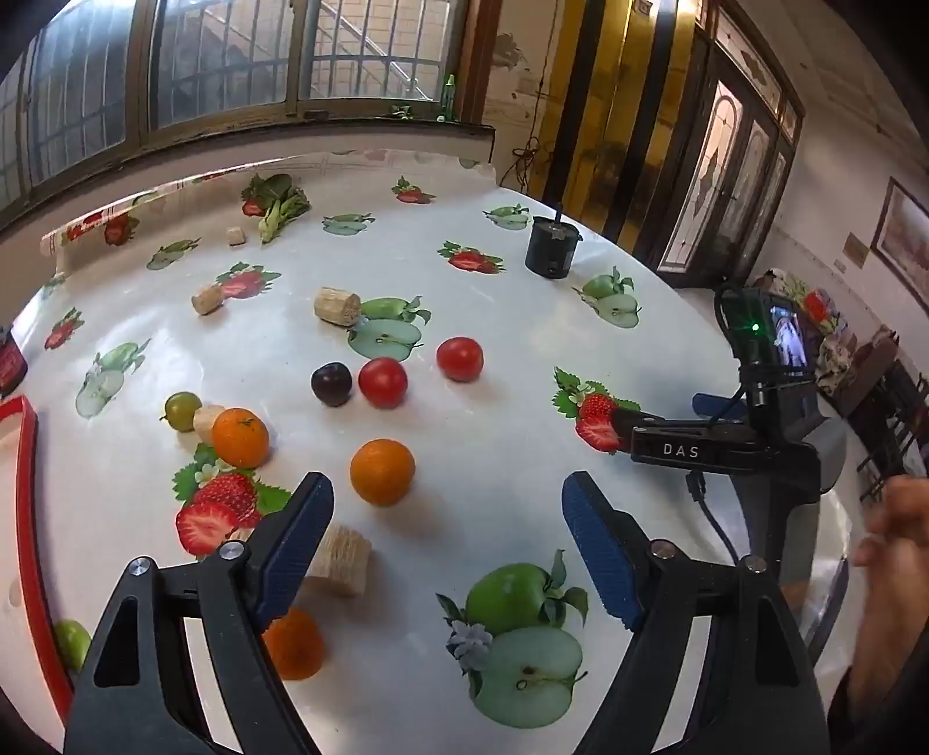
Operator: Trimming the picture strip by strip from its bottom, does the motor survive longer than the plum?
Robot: yes
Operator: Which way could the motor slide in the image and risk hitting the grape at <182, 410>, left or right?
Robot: left
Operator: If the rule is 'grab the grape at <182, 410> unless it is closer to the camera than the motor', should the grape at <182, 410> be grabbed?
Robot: no
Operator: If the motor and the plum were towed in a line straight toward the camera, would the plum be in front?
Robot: yes
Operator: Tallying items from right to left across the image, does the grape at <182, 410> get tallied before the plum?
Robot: no
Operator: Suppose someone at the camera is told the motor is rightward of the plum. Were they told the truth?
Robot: yes
